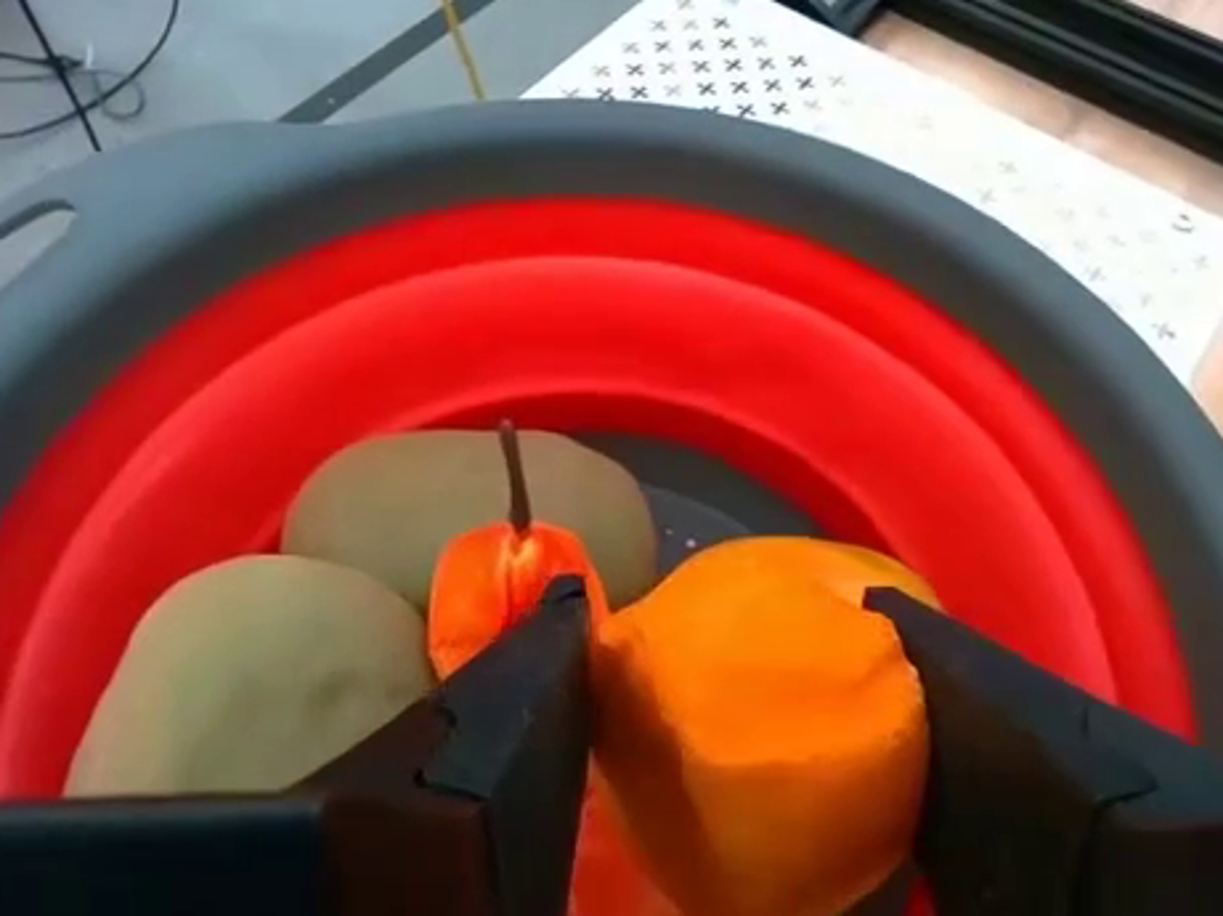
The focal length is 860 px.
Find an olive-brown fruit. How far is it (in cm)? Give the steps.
Pixel: (271, 667)
Edges: (111, 678), (427, 667)
Apparent size = sqrt((427 - 111)^2 + (678 - 667)^2) = 316 px
Actual size ≈ 4.0 cm
Distance = focal length * actual size / apparent size = 860 * 4.0 / 316 = 10.9 cm
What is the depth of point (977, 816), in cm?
7.6
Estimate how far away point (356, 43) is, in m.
1.78
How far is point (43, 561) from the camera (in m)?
0.13
